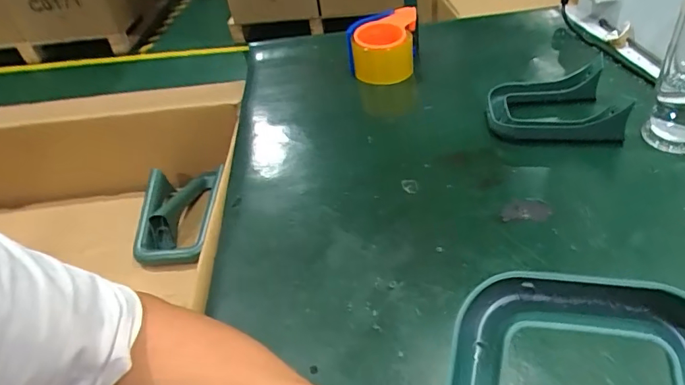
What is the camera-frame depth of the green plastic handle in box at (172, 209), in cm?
65.9
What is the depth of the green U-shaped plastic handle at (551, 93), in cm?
58.0
